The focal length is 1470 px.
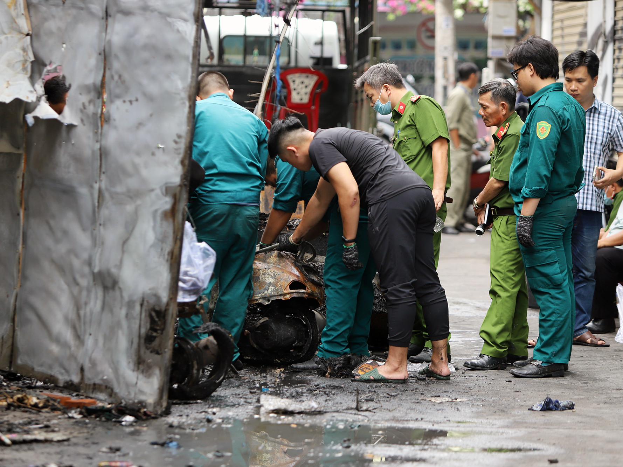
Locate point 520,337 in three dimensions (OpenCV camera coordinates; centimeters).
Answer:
(144, 72, 1018)

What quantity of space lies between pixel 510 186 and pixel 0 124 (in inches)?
139

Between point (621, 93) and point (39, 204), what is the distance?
12.9 m

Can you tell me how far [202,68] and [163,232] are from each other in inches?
531

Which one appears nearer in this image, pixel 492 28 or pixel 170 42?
pixel 170 42

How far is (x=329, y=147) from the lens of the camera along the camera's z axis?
28.6ft

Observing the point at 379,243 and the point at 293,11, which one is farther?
the point at 293,11

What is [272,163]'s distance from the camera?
10.2 metres

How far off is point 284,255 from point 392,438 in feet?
10.6

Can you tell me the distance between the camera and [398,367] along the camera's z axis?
8919 millimetres

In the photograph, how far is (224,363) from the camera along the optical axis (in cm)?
787

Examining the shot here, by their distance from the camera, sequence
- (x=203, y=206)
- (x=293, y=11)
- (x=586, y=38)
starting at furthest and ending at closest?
(x=586, y=38), (x=293, y=11), (x=203, y=206)

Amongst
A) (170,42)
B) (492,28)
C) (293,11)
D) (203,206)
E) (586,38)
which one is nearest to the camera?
(170,42)

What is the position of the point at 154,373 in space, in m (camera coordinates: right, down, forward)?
(-0.74, 0.66, 6.97)

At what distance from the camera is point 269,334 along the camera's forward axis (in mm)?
9350

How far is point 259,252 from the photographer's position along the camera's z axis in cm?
982

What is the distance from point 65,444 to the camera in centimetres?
647

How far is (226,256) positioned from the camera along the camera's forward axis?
8.98m

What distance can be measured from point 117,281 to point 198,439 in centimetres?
88

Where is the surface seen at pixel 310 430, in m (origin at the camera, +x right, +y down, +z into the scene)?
(0.00, 0.96, 7.17)

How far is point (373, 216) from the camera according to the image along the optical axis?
28.9 feet

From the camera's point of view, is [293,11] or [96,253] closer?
[96,253]

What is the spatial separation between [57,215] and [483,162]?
60.5 feet
